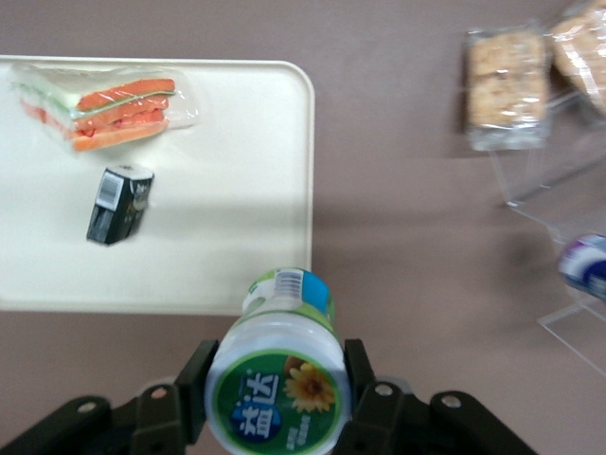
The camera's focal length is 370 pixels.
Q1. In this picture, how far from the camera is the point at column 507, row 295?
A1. 41.9 cm

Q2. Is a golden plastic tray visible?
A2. No

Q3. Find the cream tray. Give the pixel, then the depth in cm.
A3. column 237, row 227, 39.8 cm

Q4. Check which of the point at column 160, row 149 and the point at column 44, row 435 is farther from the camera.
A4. The point at column 160, row 149

